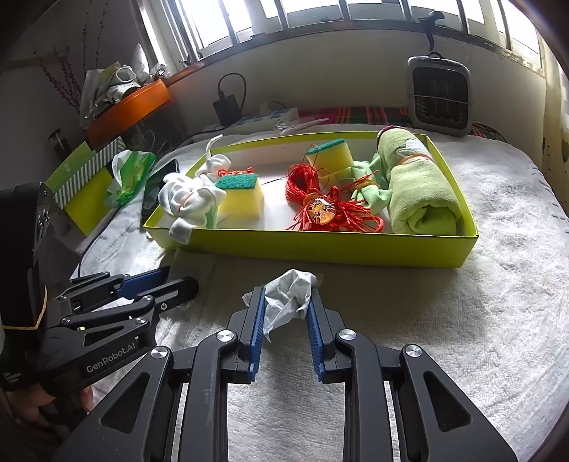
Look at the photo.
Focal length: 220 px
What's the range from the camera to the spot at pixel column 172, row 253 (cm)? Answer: 20.9 centimeters
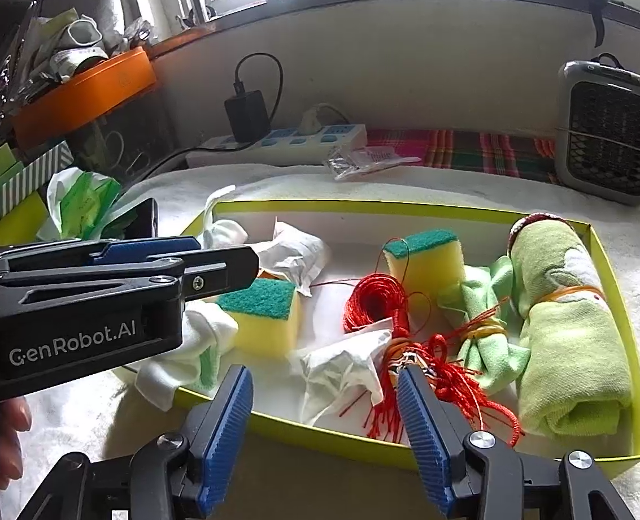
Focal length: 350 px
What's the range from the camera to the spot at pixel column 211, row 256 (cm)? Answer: 13.1 centimeters
